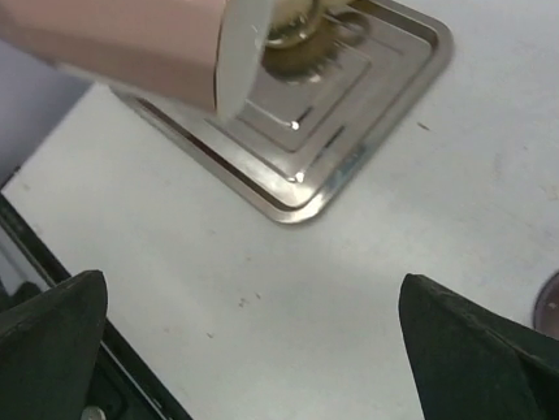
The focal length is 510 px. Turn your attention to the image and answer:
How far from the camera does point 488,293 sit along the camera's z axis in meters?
0.42

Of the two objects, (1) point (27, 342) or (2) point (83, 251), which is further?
(2) point (83, 251)

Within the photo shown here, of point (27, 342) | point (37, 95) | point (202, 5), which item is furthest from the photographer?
point (37, 95)

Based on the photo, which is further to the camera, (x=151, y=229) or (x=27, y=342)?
(x=151, y=229)

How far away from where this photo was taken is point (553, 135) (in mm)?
446

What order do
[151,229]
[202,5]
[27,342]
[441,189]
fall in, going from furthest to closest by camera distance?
[151,229], [441,189], [202,5], [27,342]

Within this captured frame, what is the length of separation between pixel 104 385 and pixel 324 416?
22.1 cm

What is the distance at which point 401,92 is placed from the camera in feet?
1.66

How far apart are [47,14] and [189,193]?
0.37 metres

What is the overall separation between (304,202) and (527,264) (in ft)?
0.66

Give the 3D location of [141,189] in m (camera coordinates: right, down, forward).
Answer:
(-0.156, -0.023, 0.572)

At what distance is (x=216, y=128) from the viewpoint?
0.57 meters

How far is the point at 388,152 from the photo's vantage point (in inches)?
19.28

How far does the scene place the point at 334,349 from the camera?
43.8 cm

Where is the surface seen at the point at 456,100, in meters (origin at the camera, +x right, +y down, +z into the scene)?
(0.166, -0.102, 0.487)

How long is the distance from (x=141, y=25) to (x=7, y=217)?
544mm

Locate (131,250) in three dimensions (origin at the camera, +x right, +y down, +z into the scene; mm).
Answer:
(-159, 43, 546)

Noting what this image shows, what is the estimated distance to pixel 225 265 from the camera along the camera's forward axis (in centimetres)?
50.2

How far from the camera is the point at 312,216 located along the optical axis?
49.0cm

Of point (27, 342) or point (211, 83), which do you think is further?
point (211, 83)

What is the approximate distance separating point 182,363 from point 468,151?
0.33m

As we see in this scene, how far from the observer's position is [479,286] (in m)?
0.42

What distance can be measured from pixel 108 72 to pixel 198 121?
0.39 meters
